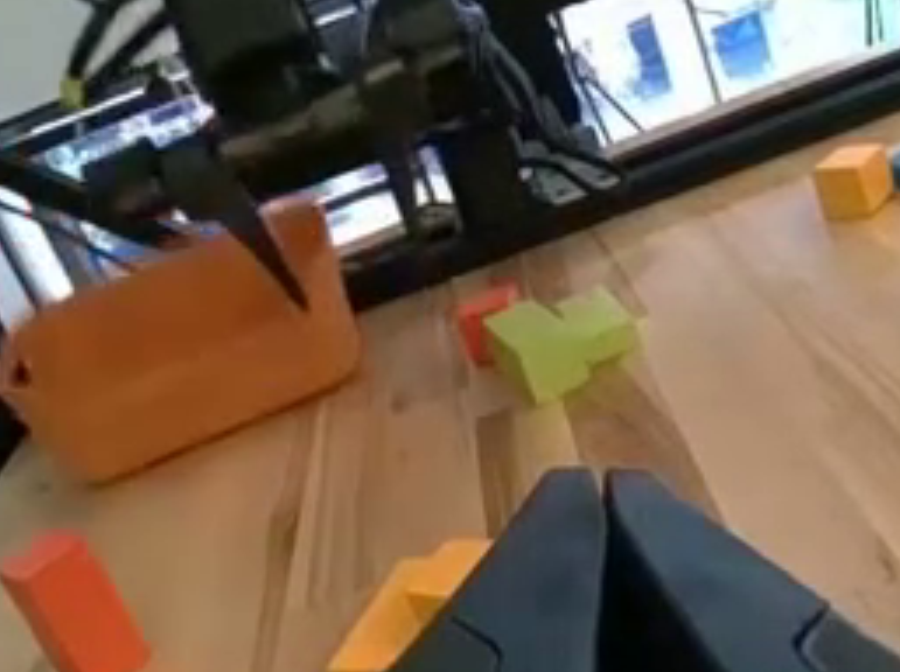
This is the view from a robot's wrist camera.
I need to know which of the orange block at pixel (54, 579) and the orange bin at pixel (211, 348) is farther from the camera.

The orange bin.

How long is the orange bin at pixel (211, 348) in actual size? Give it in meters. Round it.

0.19 m.

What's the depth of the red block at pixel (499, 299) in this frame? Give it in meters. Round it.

0.63 m.

